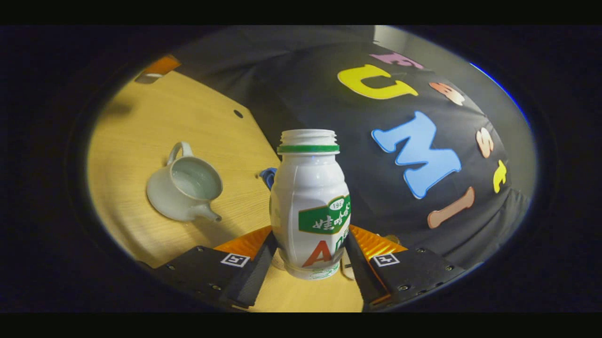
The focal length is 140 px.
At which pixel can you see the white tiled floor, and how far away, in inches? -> I can't spot any white tiled floor.
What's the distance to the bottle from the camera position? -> 3.5 inches
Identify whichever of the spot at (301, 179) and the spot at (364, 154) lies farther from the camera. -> the spot at (364, 154)
